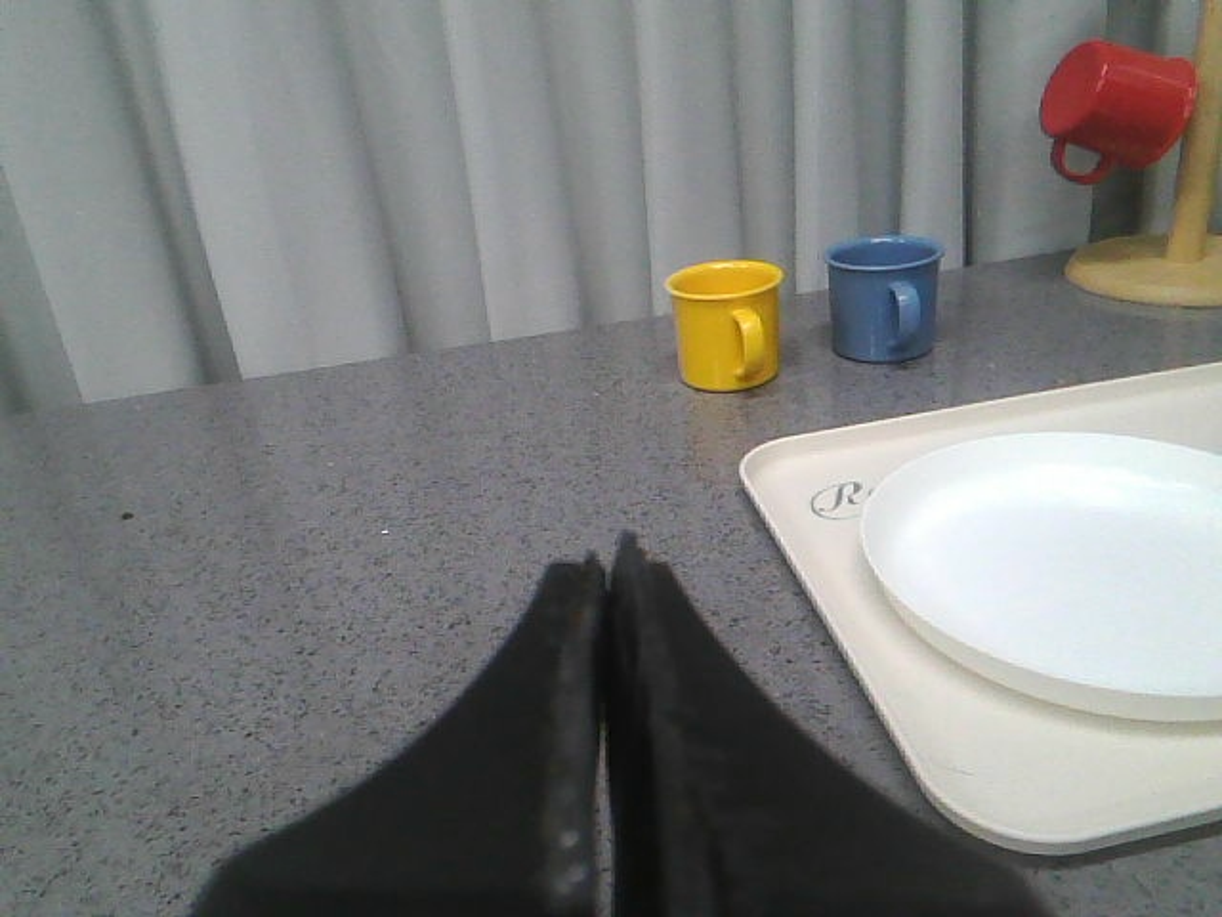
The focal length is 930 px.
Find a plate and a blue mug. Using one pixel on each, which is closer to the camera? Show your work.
Plate: pixel (1054, 558), depth ~ 40.8 cm
Blue mug: pixel (881, 276), depth ~ 60.6 cm
Depths: 40.8 < 60.6
Closer to the camera: plate
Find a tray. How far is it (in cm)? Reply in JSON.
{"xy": [1033, 774], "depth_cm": 30.6}
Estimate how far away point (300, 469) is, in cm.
58.7
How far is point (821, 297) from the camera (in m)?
0.78
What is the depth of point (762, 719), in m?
0.08
